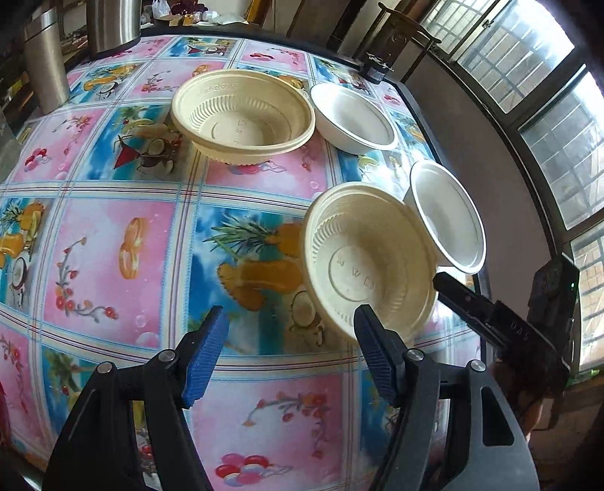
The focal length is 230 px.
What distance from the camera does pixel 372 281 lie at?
0.719 ft

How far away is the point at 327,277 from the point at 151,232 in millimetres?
158

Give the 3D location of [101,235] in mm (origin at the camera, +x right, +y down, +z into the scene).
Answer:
(-163, -11, 153)

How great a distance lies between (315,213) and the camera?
168mm

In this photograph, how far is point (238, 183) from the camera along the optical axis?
0.21 meters

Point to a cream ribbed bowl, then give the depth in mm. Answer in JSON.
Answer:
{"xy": [366, 260], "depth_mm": 225}

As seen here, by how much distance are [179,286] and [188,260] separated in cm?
2.2

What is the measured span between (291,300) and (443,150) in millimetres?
465

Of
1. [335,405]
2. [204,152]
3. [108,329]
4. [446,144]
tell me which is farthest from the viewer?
[446,144]

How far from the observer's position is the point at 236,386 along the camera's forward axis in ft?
0.49

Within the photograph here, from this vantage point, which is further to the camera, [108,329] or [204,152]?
[204,152]

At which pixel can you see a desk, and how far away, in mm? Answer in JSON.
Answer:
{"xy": [113, 241], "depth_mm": 155}

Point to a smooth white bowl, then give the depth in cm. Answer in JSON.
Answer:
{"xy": [449, 215], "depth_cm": 27.3}

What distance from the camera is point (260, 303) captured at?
0.18m

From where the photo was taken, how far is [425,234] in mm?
201

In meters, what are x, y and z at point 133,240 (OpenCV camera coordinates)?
(-0.130, -0.007, 0.162)

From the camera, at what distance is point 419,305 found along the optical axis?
0.18 metres

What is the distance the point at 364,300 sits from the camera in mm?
209

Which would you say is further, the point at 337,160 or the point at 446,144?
the point at 446,144

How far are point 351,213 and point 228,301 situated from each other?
0.14m
